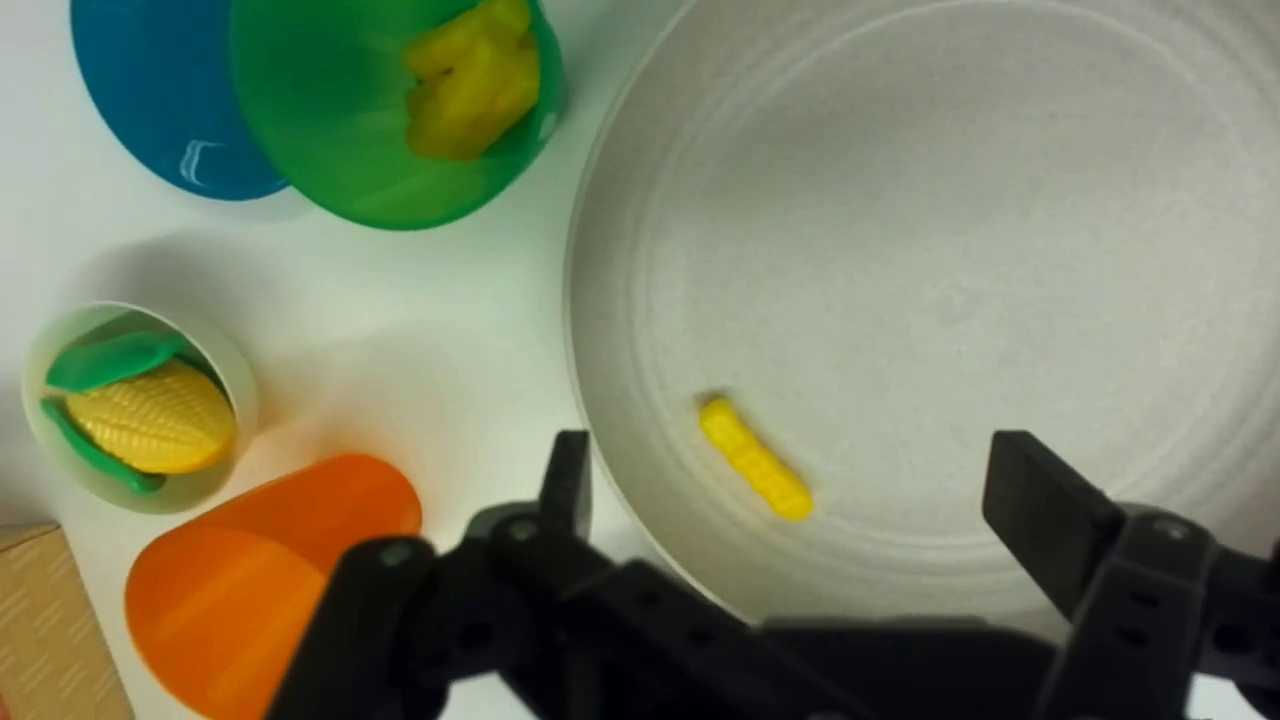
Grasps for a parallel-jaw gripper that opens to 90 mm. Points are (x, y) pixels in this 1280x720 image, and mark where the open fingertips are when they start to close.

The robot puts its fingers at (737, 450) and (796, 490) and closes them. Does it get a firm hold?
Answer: No

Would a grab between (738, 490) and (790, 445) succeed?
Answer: Yes

